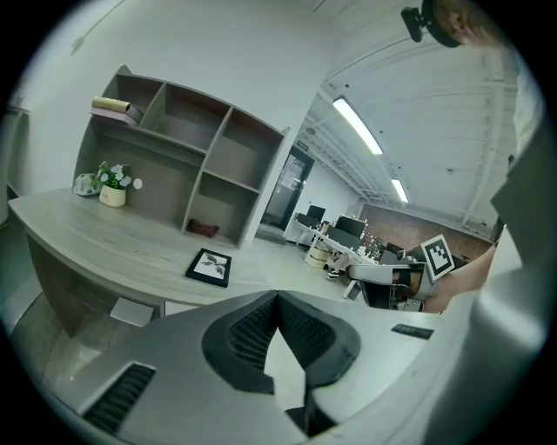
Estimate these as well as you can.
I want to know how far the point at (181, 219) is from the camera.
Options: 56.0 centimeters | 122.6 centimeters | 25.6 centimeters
56.0 centimeters
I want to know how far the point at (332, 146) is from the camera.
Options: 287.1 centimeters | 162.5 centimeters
287.1 centimeters
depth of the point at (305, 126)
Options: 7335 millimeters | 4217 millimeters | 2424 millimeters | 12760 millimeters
2424 millimeters
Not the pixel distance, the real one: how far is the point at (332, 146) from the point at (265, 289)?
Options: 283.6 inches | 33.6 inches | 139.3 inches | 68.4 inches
139.3 inches
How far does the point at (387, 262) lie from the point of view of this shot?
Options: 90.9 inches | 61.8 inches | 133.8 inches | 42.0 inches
61.8 inches
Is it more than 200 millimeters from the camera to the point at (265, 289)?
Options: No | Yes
Yes
